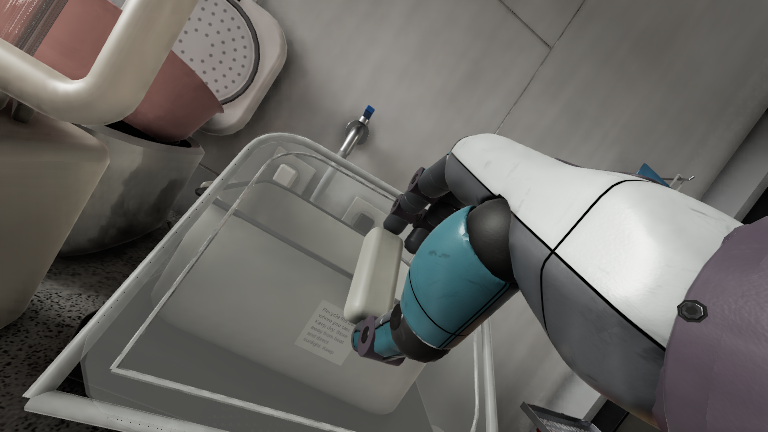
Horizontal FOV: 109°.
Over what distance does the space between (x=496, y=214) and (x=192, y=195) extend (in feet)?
1.990

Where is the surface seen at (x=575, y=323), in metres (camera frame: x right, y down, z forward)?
(0.045, 0.025, 0.065)

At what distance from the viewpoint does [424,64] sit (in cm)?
55.9

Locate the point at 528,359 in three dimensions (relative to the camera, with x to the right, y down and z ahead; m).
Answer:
(0.377, 0.375, 0.723)

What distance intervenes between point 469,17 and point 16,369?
76.0 cm

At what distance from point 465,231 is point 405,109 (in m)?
0.523

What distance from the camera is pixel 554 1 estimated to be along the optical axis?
0.576 m

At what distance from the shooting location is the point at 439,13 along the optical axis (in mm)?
547

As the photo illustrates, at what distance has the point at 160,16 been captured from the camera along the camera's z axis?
0.445 ft

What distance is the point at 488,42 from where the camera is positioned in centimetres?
57.0

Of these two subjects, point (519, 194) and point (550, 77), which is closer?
point (519, 194)

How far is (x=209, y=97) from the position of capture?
1.148 ft

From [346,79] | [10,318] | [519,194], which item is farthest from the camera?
[346,79]

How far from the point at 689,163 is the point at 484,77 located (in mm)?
587

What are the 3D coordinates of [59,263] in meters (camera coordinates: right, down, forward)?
(-0.345, 0.050, 0.294)

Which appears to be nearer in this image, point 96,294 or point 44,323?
point 44,323

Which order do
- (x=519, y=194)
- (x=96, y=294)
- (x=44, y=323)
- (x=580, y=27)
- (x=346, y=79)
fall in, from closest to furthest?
(x=519, y=194)
(x=44, y=323)
(x=96, y=294)
(x=346, y=79)
(x=580, y=27)

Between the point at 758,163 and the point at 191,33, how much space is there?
1.226m

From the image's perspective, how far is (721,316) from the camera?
0.045 metres

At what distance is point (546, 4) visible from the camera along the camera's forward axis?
0.574 meters

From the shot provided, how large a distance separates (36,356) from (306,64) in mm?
520

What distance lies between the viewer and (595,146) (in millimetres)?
646
